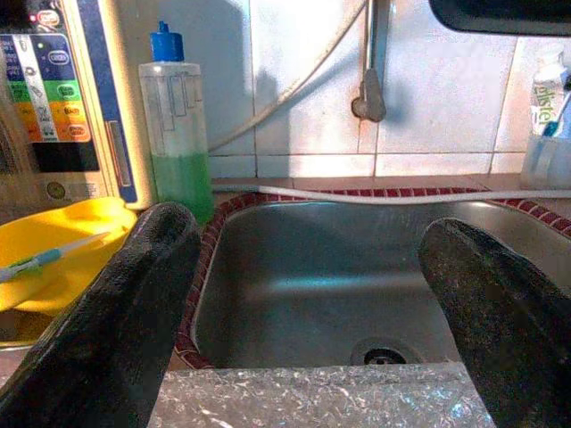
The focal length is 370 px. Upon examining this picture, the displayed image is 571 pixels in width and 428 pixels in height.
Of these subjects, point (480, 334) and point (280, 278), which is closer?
point (480, 334)

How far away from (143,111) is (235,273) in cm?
22.1

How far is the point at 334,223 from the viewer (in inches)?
20.07

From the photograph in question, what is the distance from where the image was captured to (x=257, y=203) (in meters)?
0.49

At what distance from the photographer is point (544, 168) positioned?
1.565 ft

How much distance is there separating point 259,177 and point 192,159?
20.3 cm

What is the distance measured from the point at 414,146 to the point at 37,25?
49.3 centimetres

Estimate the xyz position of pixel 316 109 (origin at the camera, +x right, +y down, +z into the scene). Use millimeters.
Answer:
(41, -153, 537)

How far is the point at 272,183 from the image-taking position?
1.798 ft

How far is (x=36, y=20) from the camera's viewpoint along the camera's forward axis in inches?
12.71

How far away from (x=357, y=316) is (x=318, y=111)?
0.997ft

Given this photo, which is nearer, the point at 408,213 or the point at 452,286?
the point at 452,286

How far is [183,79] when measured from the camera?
348mm

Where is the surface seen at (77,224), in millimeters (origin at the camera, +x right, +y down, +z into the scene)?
(-186, 11, 314)

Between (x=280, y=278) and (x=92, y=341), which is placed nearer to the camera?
(x=92, y=341)

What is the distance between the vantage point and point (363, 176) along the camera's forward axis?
0.57m

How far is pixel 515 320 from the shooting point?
2.65 inches

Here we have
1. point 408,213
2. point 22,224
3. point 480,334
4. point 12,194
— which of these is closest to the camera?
point 480,334

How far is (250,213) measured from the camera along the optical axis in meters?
0.49

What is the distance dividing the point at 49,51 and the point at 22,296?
0.24 meters

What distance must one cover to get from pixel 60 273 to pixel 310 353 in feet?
1.02

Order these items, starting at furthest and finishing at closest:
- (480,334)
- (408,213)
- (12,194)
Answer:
(408,213) > (12,194) > (480,334)

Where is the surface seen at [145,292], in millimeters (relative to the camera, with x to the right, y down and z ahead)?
(-27, 15, 68)
